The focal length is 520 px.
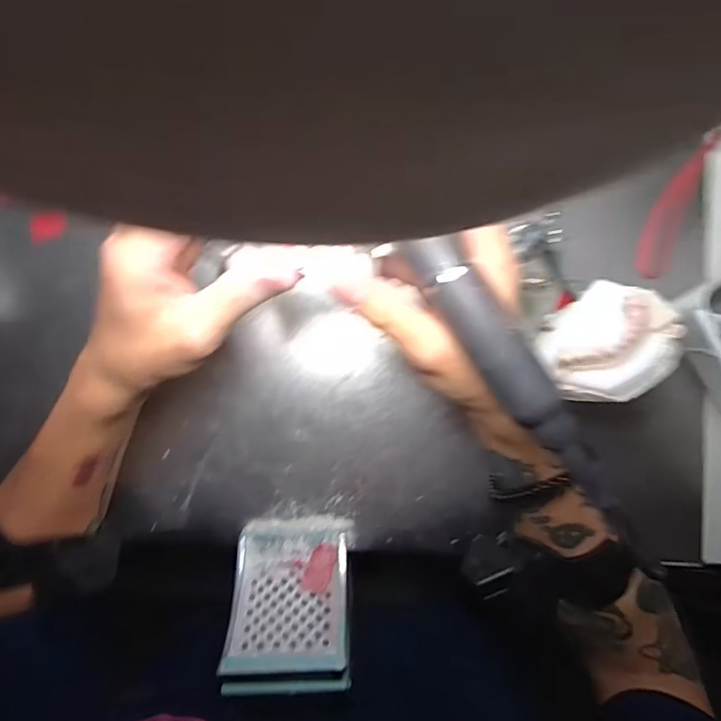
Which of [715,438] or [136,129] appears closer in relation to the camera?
[715,438]

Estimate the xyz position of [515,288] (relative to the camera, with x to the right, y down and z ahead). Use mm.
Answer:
(71, -33, 239)

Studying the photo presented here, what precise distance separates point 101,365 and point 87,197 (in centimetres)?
33.6

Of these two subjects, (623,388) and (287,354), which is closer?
(623,388)

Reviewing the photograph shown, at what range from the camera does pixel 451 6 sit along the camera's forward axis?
0.623 m

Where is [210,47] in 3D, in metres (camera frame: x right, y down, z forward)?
(-0.165, -0.344, 0.569)

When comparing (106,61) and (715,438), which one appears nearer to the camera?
(715,438)

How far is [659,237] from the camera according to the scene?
1.204 ft

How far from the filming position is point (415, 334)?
0.241 meters

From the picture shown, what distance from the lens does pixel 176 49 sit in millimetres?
546

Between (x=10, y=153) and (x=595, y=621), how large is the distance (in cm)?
55.3

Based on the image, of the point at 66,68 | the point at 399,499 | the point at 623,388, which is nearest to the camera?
the point at 623,388

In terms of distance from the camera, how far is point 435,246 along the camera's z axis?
23.1 cm

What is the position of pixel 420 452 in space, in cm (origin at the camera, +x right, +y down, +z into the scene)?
(4.3, 6.5, 36.7)

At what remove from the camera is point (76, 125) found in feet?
1.589

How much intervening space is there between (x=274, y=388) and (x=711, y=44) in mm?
569

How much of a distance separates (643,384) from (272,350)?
0.235 m

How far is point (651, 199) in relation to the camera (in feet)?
1.225

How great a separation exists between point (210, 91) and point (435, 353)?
0.504 meters

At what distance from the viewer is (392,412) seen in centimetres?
36.9

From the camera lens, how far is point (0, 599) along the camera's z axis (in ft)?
1.032

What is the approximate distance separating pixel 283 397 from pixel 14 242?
10.11 inches

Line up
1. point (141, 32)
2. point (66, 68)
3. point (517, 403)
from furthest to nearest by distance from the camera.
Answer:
point (141, 32) > point (66, 68) > point (517, 403)
